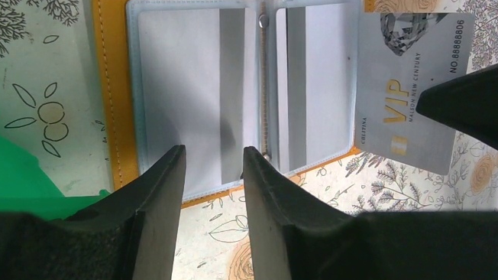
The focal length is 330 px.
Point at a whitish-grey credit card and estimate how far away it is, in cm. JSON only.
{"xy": [414, 45], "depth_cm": 16.3}
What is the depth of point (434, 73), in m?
0.161
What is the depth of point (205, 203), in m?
0.172
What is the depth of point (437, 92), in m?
0.158
